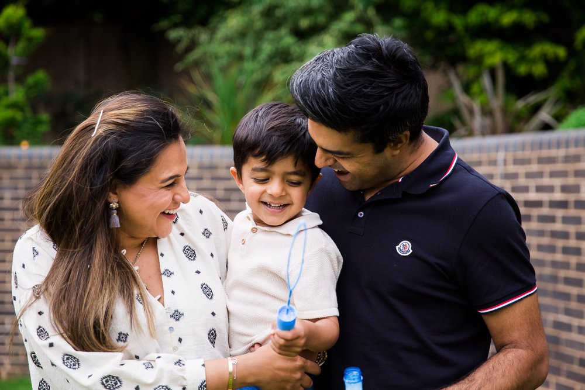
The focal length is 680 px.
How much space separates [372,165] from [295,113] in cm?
42

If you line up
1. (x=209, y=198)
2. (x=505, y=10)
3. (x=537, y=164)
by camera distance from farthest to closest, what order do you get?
(x=505, y=10)
(x=537, y=164)
(x=209, y=198)

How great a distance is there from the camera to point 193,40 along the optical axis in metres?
11.6

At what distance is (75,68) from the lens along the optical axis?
12750 millimetres

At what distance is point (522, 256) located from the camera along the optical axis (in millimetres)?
2400

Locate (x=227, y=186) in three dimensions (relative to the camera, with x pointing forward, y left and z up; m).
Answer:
(6.23, 0.60, 0.08)

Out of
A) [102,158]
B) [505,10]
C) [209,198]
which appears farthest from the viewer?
[505,10]

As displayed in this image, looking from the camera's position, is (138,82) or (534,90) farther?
(138,82)

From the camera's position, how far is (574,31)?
8.26 metres

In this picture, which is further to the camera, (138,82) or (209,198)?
(138,82)

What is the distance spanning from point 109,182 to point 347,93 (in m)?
0.92

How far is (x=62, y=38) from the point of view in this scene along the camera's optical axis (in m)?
12.6

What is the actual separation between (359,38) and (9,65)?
22.1ft

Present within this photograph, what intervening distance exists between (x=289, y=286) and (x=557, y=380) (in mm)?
3435

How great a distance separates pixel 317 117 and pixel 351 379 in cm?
94

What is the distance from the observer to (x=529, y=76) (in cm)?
864

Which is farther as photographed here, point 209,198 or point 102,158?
point 209,198

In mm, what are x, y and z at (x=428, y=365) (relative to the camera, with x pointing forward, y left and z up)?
(2490, -501, -627)

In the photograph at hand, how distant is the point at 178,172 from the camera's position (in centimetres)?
253

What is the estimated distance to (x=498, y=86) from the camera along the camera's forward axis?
25.4ft

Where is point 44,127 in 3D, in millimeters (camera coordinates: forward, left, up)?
(7750, 2848, 772)

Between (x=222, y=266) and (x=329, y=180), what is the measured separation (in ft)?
1.91

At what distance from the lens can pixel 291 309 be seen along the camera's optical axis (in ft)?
7.24
